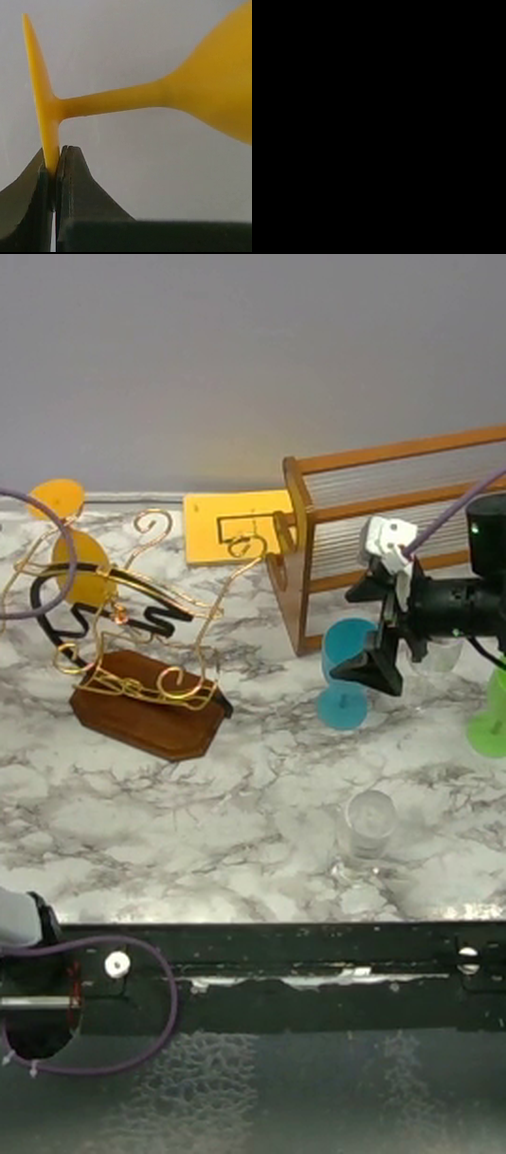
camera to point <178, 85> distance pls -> Estimated at 149 mm.
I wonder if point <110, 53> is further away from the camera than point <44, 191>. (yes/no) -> Yes.
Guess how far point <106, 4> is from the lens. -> Its depth is about 295 mm.
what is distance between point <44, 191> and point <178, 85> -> About 75 mm apart.
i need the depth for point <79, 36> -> 276 mm, roughly.
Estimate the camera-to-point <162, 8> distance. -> Maybe 320 mm.
